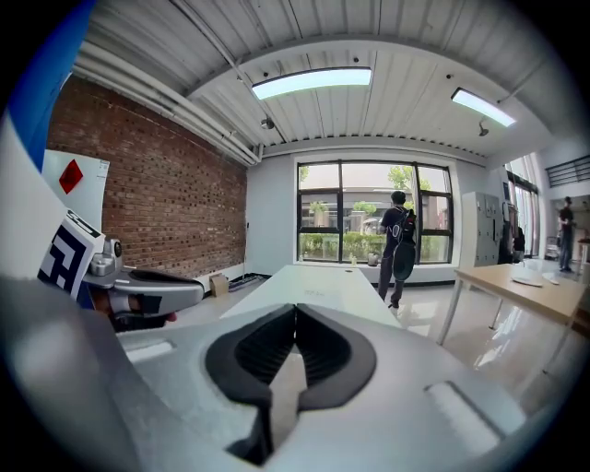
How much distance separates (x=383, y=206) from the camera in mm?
2617

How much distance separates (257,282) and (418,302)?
9.871 ft

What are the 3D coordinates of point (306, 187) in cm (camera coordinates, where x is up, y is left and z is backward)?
(109.1, -23.3, -302.4)

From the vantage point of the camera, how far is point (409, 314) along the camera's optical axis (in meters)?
1.45

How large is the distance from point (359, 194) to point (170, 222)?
3328 millimetres

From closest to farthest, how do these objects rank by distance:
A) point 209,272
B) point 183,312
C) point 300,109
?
point 183,312, point 300,109, point 209,272

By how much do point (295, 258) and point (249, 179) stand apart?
6.956ft

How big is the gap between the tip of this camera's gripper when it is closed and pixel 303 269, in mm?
1007

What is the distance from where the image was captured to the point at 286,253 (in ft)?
9.55

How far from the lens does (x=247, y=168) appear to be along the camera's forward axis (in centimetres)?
300.0

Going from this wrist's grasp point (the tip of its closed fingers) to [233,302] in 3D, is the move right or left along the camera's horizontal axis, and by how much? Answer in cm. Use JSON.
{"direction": "left", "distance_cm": 97.8}

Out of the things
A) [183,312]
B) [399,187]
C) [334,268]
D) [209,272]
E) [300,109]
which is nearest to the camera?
[334,268]

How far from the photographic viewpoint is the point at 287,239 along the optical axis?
2895 mm

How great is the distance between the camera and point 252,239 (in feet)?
10.05

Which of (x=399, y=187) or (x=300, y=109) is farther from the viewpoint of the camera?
(x=399, y=187)

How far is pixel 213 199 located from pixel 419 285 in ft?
13.85

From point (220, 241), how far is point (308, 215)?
187.0 centimetres

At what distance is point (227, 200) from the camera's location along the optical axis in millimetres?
2472

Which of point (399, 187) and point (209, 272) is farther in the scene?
point (399, 187)

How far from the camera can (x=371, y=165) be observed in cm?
263.1

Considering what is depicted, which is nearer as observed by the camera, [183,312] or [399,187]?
[183,312]

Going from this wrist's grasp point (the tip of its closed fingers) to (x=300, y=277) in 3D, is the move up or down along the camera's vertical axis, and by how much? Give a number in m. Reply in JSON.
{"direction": "down", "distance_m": 0.222}

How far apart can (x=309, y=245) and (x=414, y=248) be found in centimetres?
202.3

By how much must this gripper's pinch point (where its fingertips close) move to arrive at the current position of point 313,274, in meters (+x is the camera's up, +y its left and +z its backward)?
(-0.222, -0.134, -0.864)

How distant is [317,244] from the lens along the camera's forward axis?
118.72 inches

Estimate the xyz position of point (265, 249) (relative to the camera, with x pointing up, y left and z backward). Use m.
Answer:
(-0.297, 0.667, -3.008)

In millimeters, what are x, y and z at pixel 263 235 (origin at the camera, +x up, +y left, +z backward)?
(9, 727, -3006)
